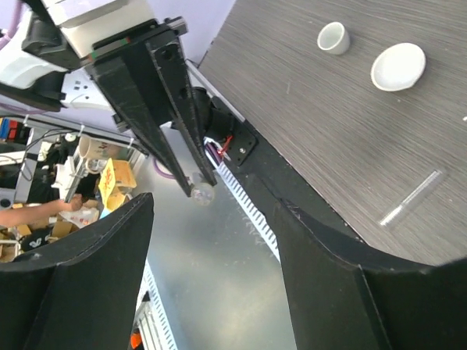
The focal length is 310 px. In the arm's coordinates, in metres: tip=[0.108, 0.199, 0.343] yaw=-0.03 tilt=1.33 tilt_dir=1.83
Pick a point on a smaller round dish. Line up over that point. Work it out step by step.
Smaller round dish: pixel (398, 68)
Spot straight below the gripper: (428, 238)
Offset right in the image ≈ 0.010 m (measured in the arm's xy plane; from this camera angle, the point appears left of the landing spot)
Offset up in the image ≈ 0.221 m
Image right, in the arm's axes = (cos(yaw), sin(yaw)) = (cos(-0.03), sin(-0.03)) = (1.000, -0.030)
Image up, in the arm's axes = (-sin(yaw), cos(yaw)) = (0.030, 1.000)
Move = offset right × image right + offset up × image up = 0.010 × (1.000, -0.030) + 0.221 × (0.030, 1.000) = (0.017, 0.221) m
Target = tip + move = (0.108, 0.199) + (0.017, 0.221) = (0.125, 0.420) m
Distance to move = √(0.017² + 0.221²) = 0.222 m
Lined up to begin with (within 0.02 m)? 0.222 ≥ 0.02, so no
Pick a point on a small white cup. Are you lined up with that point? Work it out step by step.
Small white cup: pixel (334, 41)
Spot straight below the gripper: (428, 238)
Offset right in the image ≈ -0.068 m
Offset up in the image ≈ 0.312 m
Image right, in the arm's axes = (cos(yaw), sin(yaw)) = (cos(-0.03), sin(-0.03)) = (1.000, -0.030)
Image up, in the arm's axes = (-sin(yaw), cos(yaw)) = (0.030, 1.000)
Move = offset right × image right + offset up × image up = -0.068 × (1.000, -0.030) + 0.312 × (0.030, 1.000) = (-0.059, 0.314) m
Target = tip + move = (0.108, 0.199) + (-0.059, 0.314) = (0.049, 0.513) m
Distance to move = √((-0.059)² + 0.314²) = 0.319 m
Lined up (within 0.02 m)? 0.319 ≥ 0.02, so no
